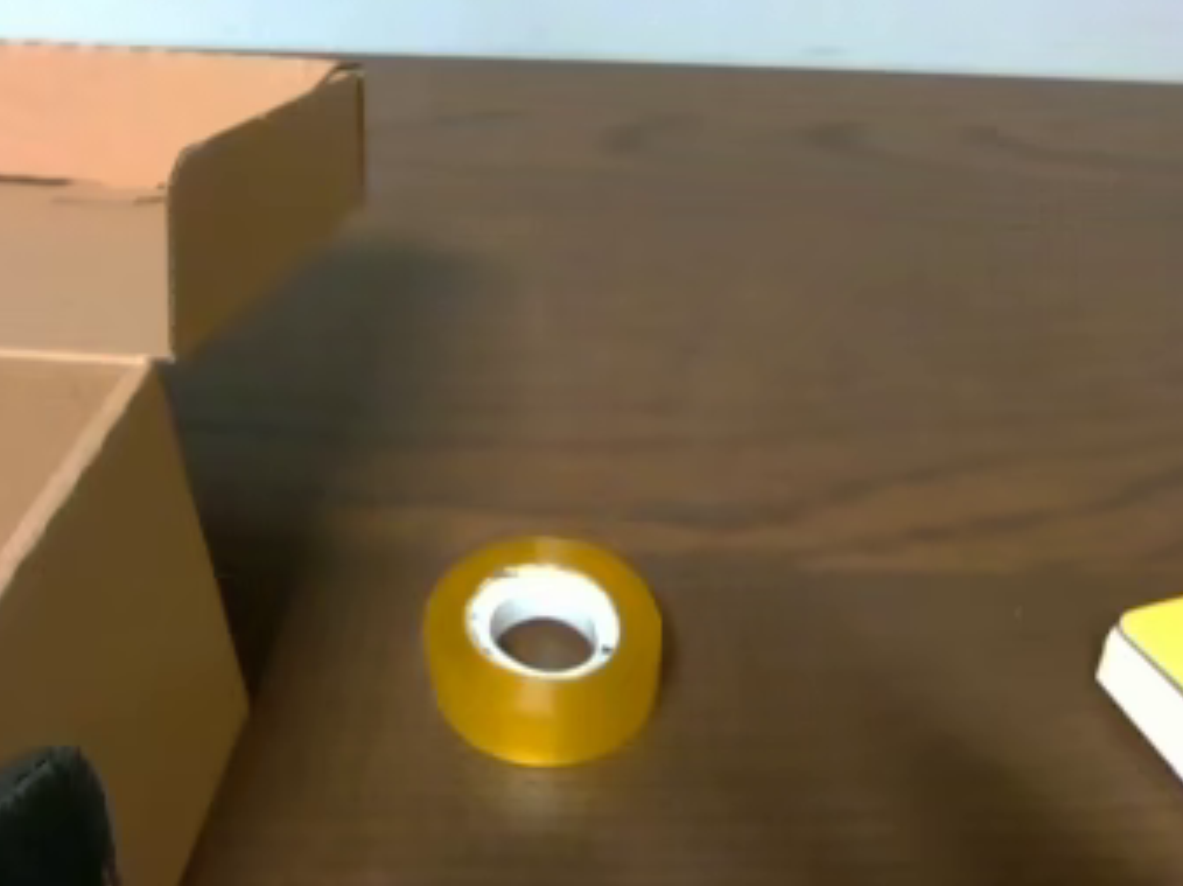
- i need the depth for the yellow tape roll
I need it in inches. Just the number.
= 9.8
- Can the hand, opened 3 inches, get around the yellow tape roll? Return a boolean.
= True
